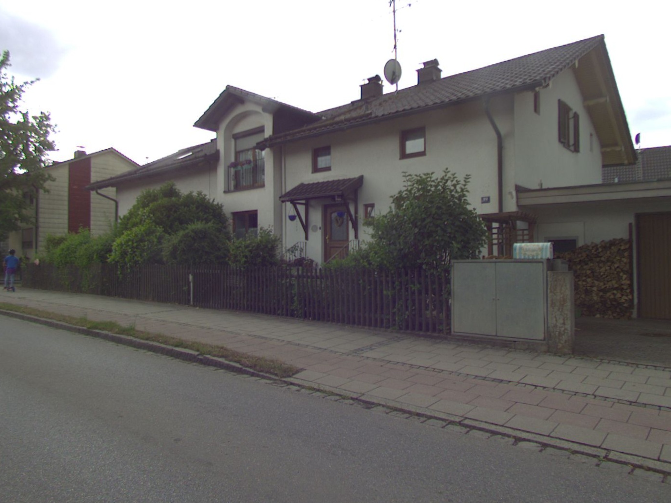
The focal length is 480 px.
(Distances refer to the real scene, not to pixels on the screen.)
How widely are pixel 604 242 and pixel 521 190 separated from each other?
81.5 inches

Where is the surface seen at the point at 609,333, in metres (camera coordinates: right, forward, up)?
(4.90, 9.11, -1.44)

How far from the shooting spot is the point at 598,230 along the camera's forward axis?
11553 mm

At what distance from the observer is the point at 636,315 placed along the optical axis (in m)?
11.1

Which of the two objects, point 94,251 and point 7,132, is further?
point 7,132

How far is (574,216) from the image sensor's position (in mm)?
11840

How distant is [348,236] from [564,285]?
27.3 ft

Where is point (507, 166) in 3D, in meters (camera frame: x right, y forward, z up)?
(3.95, 11.47, 1.91)

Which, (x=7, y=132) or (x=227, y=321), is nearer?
(x=227, y=321)

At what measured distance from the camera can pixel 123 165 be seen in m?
34.2

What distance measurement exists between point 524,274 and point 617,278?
209 inches

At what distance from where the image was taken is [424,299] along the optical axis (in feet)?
25.9

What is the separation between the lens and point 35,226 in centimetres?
3022

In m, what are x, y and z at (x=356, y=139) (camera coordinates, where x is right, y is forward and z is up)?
(0.58, 14.15, 3.18)

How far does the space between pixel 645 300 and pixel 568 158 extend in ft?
17.4

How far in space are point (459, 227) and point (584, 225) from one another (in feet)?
17.8

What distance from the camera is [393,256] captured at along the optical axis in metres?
8.37

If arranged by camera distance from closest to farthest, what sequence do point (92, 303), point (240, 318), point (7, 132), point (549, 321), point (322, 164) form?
point (549, 321)
point (240, 318)
point (92, 303)
point (322, 164)
point (7, 132)

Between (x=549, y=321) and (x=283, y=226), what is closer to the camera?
(x=549, y=321)

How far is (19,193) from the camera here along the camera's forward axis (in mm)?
31892

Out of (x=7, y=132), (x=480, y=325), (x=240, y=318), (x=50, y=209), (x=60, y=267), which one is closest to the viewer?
(x=480, y=325)

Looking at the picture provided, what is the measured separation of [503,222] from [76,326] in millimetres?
9174

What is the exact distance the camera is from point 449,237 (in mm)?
7685
